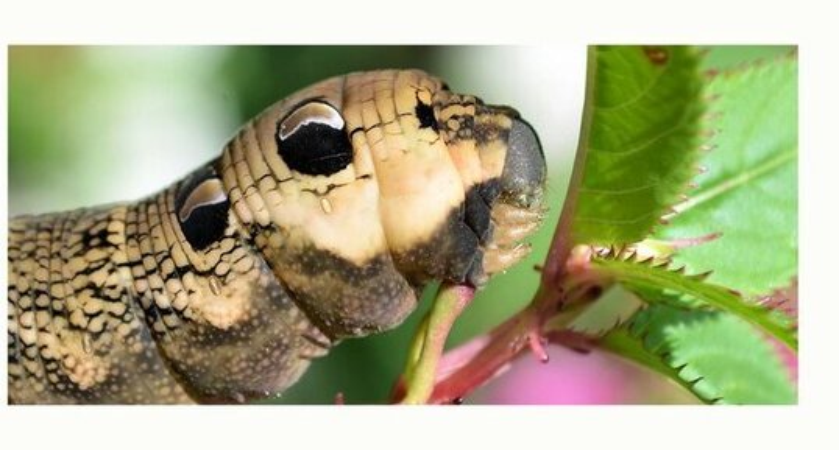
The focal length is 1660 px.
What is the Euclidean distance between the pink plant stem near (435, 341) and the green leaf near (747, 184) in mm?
26 mm
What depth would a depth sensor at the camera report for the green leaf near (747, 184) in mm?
106 mm
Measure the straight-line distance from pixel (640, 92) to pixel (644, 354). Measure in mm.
17 mm
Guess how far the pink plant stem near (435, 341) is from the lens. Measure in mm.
93 mm
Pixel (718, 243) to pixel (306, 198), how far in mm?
26 mm
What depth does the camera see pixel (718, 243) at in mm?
102 mm
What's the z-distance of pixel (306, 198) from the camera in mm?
100 mm
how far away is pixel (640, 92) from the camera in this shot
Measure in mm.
90 mm
